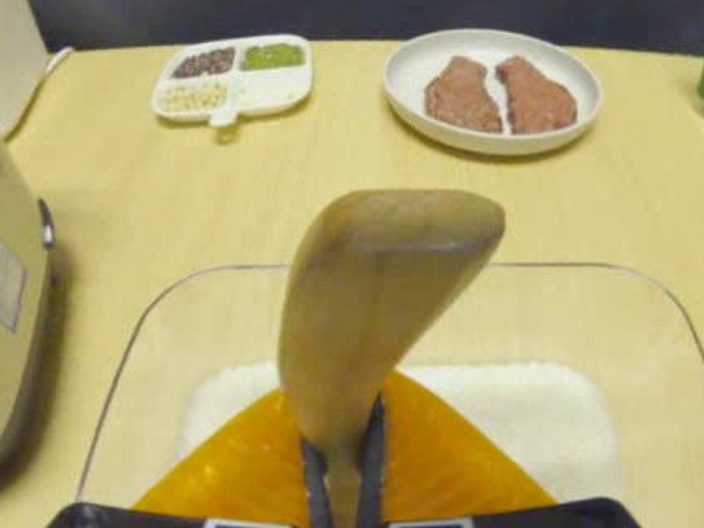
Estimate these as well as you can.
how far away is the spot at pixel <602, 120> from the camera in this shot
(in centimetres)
about 44.1 centimetres

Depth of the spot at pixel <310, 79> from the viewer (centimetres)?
about 48.3 centimetres

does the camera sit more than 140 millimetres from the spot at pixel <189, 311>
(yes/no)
yes

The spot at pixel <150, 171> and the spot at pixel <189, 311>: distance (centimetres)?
about 16.7 centimetres

